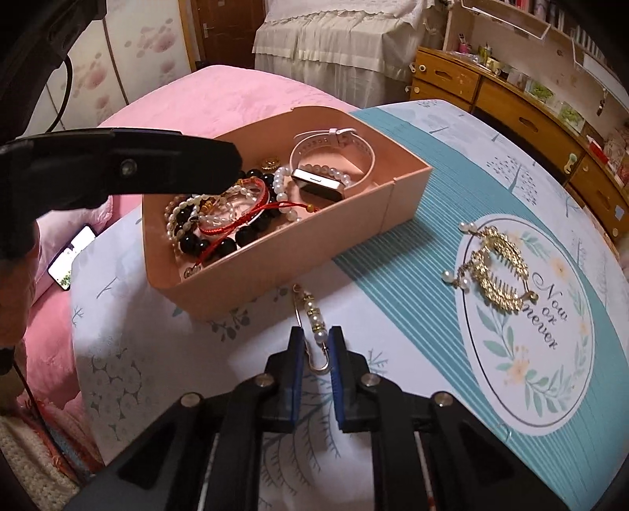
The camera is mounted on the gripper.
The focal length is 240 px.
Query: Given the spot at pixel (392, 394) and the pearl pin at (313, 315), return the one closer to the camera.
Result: the spot at pixel (392, 394)
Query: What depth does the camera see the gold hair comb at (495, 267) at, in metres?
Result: Depth: 0.151 m.
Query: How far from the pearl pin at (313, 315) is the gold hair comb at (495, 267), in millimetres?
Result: I get 147 mm.
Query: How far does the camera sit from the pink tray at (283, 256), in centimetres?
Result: Approximately 12.5 cm.
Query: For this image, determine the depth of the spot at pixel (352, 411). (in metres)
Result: Maybe 0.064 m.
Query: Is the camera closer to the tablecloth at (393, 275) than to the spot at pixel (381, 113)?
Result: Yes.
